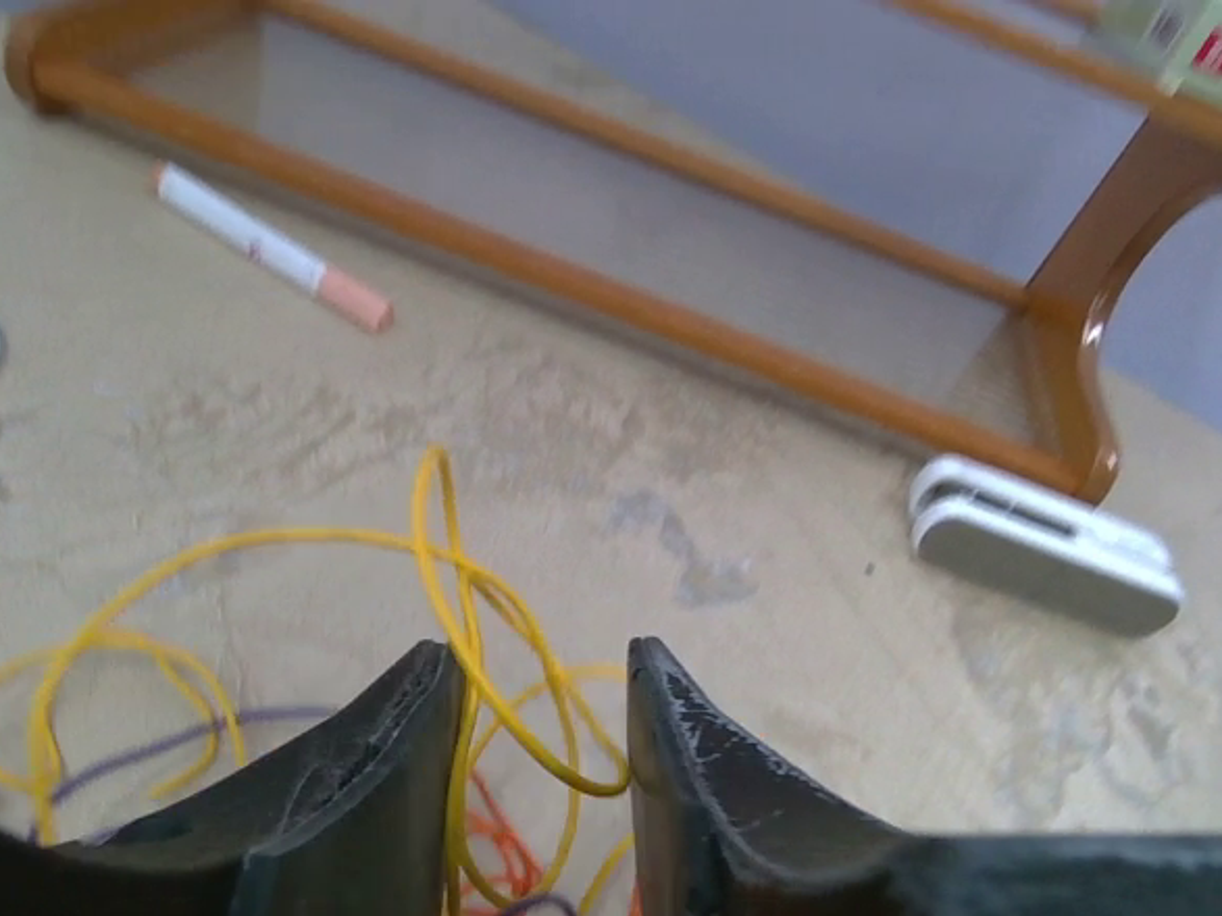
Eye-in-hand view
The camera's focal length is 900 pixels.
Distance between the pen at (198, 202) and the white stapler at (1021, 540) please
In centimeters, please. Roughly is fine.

35 cm

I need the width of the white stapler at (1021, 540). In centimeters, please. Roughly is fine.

4 cm

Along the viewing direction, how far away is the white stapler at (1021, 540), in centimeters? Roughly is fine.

33 cm

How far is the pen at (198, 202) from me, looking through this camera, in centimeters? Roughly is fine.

36 cm

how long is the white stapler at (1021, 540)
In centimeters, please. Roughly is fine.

11 cm

